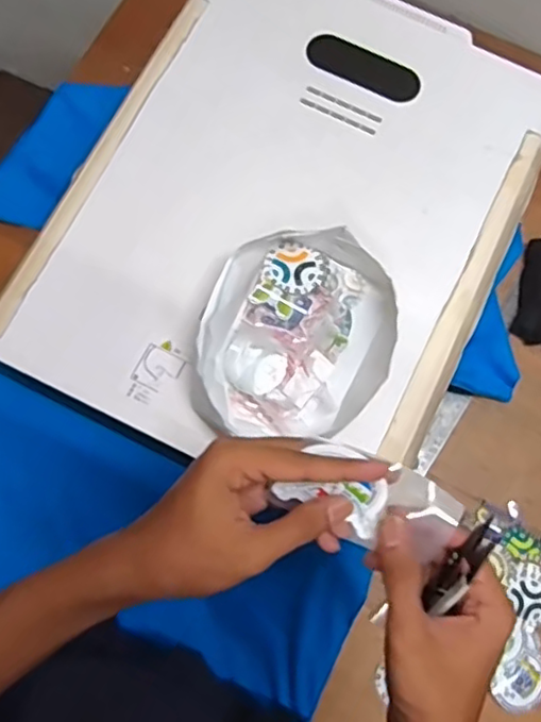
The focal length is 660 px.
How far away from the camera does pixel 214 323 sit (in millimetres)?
551

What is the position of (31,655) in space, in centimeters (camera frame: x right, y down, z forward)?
(-13.2, 16.2, 37.5)

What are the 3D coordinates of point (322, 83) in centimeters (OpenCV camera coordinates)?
(5.3, -28.3, 65.9)

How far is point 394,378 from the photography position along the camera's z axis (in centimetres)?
59.0

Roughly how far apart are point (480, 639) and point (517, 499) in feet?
1.30

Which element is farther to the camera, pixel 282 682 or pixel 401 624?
pixel 282 682

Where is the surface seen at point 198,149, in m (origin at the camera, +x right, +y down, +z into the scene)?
(-0.071, -0.208, 0.641)

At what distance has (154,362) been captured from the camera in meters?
0.59

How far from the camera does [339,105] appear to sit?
25.72 inches

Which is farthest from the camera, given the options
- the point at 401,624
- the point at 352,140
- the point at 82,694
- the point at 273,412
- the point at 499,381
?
the point at 499,381

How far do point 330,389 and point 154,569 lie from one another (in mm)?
259

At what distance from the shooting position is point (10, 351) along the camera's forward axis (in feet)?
1.95

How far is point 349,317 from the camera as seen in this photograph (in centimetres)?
59.7

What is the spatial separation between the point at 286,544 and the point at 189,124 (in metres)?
0.44

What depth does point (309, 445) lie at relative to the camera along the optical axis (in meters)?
0.39

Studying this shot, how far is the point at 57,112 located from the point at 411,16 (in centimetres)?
44.1

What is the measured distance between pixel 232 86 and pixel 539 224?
416 mm

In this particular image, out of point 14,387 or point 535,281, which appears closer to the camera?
point 14,387

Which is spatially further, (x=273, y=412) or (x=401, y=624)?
(x=273, y=412)

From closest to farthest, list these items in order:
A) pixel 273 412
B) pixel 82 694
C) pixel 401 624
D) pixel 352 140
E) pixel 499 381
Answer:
pixel 401 624
pixel 82 694
pixel 273 412
pixel 352 140
pixel 499 381

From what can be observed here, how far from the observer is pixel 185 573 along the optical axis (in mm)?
371

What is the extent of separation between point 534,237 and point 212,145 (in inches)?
16.12

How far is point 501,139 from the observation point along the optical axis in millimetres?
642
